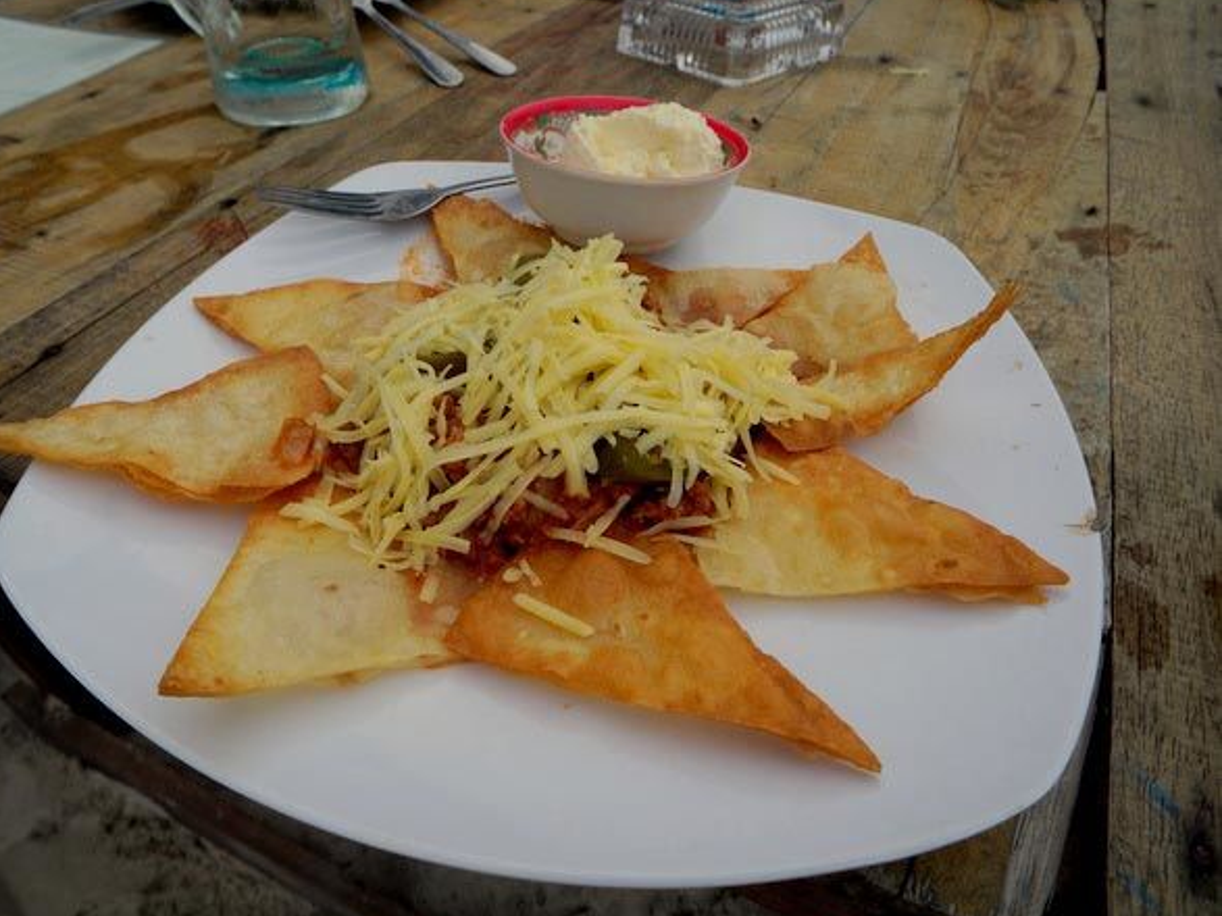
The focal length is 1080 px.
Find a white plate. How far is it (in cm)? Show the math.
Position in the image: (594, 754)
Edges: (11, 596), (1093, 629)
Size in the image = √((1093 − 11)² + (629 − 596)²) = 1083 px
Actual size ≈ 23.0 cm
Depth = focal length × actual size / size in the image = 1080 × 23.0 / 1083 = 22.9 cm
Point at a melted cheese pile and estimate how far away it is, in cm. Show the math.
Position in the image: (538, 404)
Edges: (284, 509), (792, 354)
Size in the image = √((792 − 284)² + (509 − 354)²) = 531 px
Actual size ≈ 13.9 cm
Depth = focal length × actual size / size in the image = 1080 × 13.9 / 531 = 28.3 cm
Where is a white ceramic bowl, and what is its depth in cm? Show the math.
Position in the image: (615, 192)
Edges: (511, 159), (719, 205)
Size in the image = √((719 − 511)² + (205 − 159)²) = 213 px
Actual size ≈ 7.2 cm
Depth = focal length × actual size / size in the image = 1080 × 7.2 / 213 = 36.5 cm
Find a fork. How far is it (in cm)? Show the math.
Position in the image: (373, 200)
Edges: (259, 198), (515, 180)
Size in the image = √((515 − 259)² + (198 − 180)²) = 257 px
Actual size ≈ 9.1 cm
Depth = focal length × actual size / size in the image = 1080 × 9.1 / 257 = 38.2 cm
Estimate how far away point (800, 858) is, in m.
0.202
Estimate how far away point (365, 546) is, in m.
0.270
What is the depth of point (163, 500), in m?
0.274
